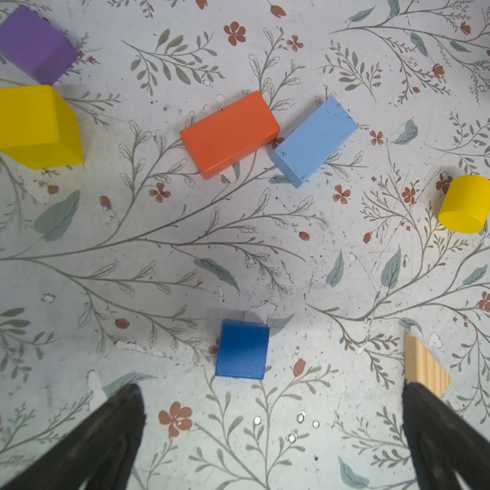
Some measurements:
Input: Which image direction, left or right, takes a centred tool away from the yellow cylinder at (466, 206)?
Output: left
Input: If the photo were flipped vertically, which side would the yellow cube at (33, 118) be on, right or left?
Output: left
Input: Which direction, right or left, should a viewer glance to move from the yellow cylinder at (466, 206) over to the blue cube at (243, 349) in this picture?
Output: left
Input: If I tell someone standing where the camera is to look left of the blue cube at (243, 349) to find the purple block at (25, 38), is that correct advice?
Output: yes
